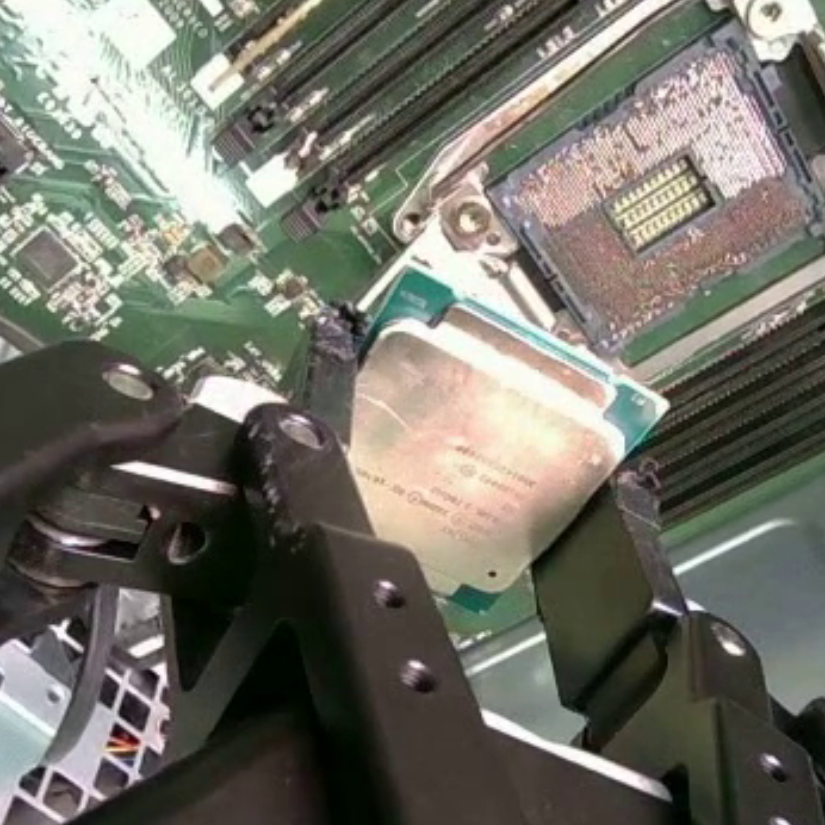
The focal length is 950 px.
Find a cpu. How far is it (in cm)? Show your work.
Position in the image: (475, 468)
Edge pixels: (357, 375), (578, 512)
Span in pixels = sqrt((578 - 357)^2 + (512 - 375)^2) = 260 px
True span ≈ 4.0 cm
Distance from the camera = focal length * true span / span in pixels = 950 * 4.0 / 260 = 14.6 cm
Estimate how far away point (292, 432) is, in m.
0.115
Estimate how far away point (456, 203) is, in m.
0.204
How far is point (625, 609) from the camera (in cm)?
13.0
